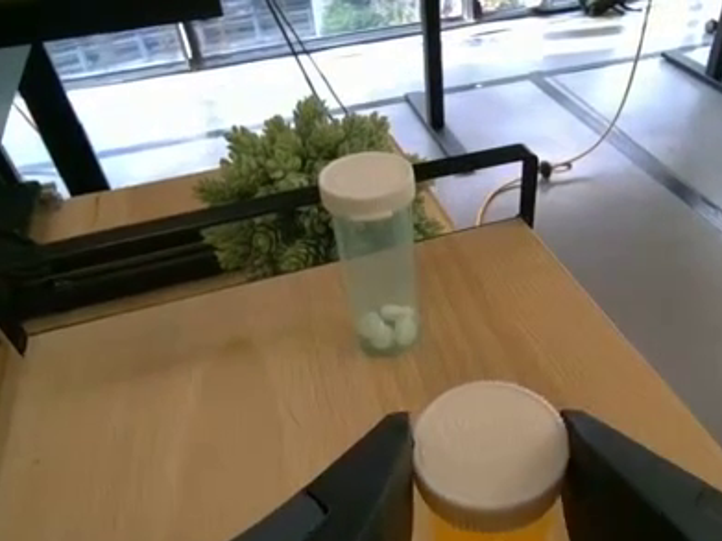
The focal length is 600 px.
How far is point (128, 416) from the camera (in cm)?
18.3
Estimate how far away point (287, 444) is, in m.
0.173
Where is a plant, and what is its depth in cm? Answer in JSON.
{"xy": [279, 242], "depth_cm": 34.6}
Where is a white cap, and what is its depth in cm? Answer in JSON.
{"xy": [364, 181], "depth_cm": 16.4}
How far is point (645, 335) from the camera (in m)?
1.590
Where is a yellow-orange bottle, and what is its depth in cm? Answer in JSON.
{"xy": [488, 431], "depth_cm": 10.1}
